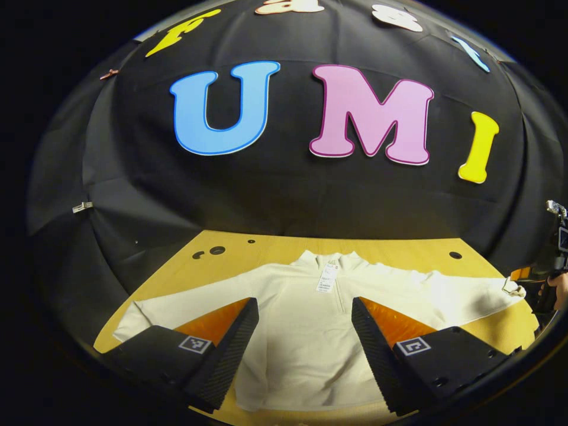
Q1. Find the distance between the paper tag at (327,279) and the camera.
A1. 43.8 centimeters

Q2. What's the camera's distance to the white garment at (308,331)?
A2. 28.5 centimeters

Q3. Of the spot at (212,276) and the wooden table at (260,249), which lies nearer to the camera?
A3. the spot at (212,276)

Q4. Estimate how far from the lens the spot at (465,203) is.
A4. 42.6 centimeters

Q5. Compute the depth of the spot at (299,300) in camera coordinates.
A5. 37.4 centimeters

Q6. Which would the camera see as farther away: the spot at (249,256) or the spot at (359,118)?
A6. the spot at (249,256)

